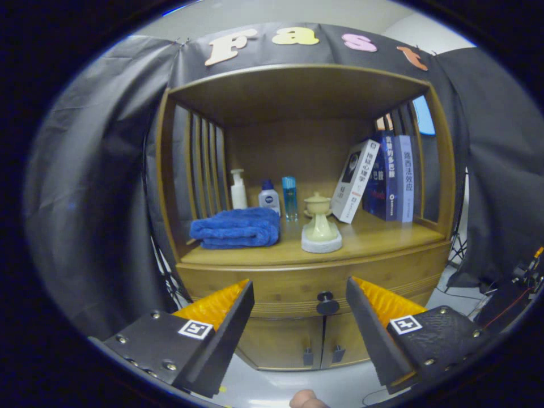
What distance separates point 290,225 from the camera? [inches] Depth: 19.4 inches.
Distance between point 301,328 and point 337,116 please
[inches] I'd say 27.4 inches.
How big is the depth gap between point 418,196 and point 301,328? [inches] 2.0 inches behind.
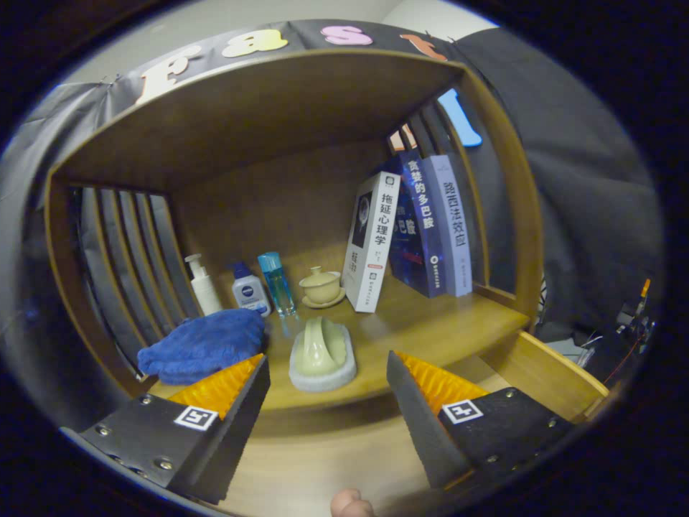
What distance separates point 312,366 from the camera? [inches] Depth: 8.1 inches.
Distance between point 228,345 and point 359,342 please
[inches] I'd say 6.5 inches.
